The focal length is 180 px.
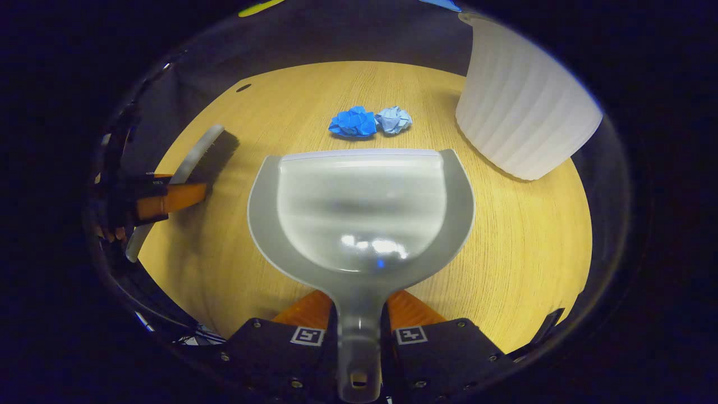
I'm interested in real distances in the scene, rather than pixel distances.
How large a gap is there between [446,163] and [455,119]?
14.3 cm

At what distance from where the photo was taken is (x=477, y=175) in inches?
7.22

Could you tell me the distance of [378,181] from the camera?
171 mm

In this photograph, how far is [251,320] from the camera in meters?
0.063

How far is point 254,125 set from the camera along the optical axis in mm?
235

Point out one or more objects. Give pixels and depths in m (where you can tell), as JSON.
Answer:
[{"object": "grey dustpan", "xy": [362, 213], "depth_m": 0.163}, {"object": "grey broom", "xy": [193, 157]}, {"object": "wooden bench", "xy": [521, 252]}, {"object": "white ribbed bin", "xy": [521, 106]}]

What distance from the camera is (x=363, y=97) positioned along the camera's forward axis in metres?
0.251

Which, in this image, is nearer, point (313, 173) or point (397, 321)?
point (397, 321)

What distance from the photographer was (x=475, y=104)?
5.80 inches

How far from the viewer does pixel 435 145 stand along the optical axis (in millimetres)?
204

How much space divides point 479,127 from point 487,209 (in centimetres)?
11.4

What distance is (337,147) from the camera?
20.3 centimetres

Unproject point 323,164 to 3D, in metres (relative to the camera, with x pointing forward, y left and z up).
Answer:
(0.179, 0.038, 0.049)

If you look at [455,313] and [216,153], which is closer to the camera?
[455,313]

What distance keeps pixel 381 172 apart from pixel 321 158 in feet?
0.212

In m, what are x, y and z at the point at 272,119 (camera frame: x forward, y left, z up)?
(0.238, 0.143, 0.163)

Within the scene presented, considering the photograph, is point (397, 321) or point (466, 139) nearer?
point (397, 321)

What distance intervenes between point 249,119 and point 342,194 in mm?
259
